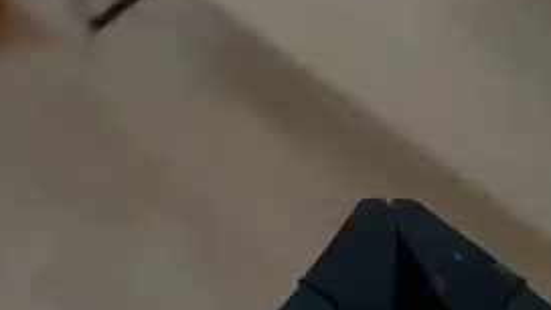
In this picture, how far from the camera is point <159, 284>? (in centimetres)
That's 40.0 cm.
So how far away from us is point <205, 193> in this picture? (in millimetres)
I'd say 424 mm.
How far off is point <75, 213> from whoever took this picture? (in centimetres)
Close to 42.4 cm.
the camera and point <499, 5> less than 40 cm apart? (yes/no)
Yes.
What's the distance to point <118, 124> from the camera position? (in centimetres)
45.2 cm from the camera.
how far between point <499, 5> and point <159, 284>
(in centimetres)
24.9 cm
